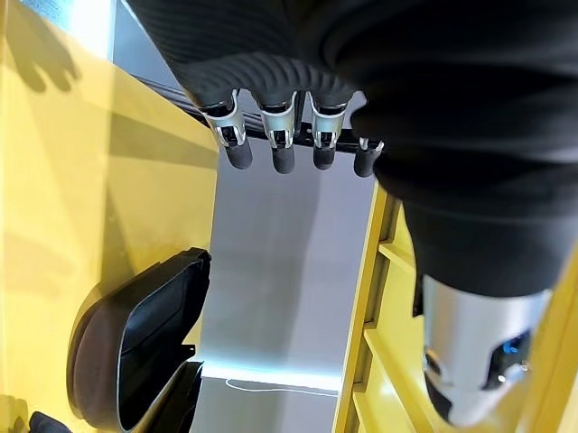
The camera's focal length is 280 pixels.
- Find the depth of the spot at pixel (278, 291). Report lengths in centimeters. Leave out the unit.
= 91.3
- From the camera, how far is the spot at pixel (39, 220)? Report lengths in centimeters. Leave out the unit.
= 16.6
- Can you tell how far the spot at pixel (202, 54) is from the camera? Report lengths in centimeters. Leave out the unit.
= 7.3
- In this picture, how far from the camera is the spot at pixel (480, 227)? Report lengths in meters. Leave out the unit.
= 0.052
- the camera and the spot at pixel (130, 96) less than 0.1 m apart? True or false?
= false
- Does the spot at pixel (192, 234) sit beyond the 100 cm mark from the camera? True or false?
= false
